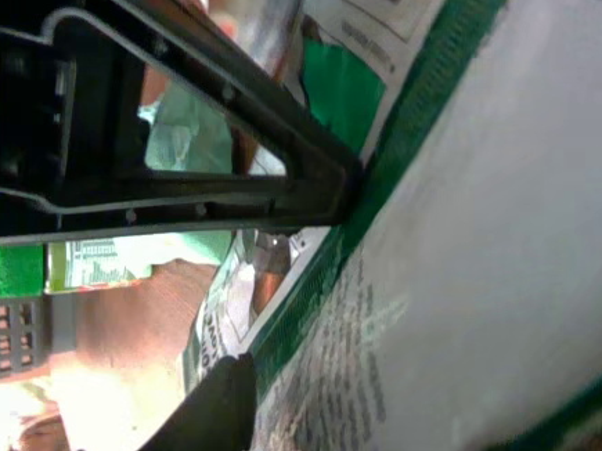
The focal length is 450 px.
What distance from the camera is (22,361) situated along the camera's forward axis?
546 mm

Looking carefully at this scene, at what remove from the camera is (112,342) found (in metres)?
0.385

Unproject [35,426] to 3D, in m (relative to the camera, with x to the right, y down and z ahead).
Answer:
(-1.430, 1.083, 2.391)

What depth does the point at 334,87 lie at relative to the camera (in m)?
0.114

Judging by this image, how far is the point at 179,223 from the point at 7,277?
0.629 feet

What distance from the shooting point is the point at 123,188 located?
105 millimetres

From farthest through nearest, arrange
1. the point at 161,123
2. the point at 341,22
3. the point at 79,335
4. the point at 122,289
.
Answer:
1. the point at 79,335
2. the point at 122,289
3. the point at 161,123
4. the point at 341,22

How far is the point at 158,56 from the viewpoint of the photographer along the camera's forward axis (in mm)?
85

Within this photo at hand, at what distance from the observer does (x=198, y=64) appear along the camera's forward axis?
0.089 metres

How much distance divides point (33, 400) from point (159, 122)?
296.2cm

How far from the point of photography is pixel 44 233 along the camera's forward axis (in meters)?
0.098

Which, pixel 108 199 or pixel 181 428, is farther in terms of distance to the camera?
pixel 108 199

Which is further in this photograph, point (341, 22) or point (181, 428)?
point (341, 22)

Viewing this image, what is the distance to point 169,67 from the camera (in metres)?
0.086

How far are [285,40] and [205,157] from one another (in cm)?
5.2

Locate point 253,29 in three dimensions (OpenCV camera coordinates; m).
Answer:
(-0.016, -0.068, 0.155)

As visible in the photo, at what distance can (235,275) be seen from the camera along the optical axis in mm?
143

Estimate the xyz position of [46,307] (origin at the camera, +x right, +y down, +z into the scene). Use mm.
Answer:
(-314, 101, 547)

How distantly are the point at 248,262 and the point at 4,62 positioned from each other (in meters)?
0.080

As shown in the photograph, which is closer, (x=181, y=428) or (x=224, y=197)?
(x=181, y=428)

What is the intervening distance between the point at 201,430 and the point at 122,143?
0.250 ft

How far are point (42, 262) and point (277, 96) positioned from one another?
21.0 centimetres

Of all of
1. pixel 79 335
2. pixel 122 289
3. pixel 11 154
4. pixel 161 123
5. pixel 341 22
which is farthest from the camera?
pixel 79 335
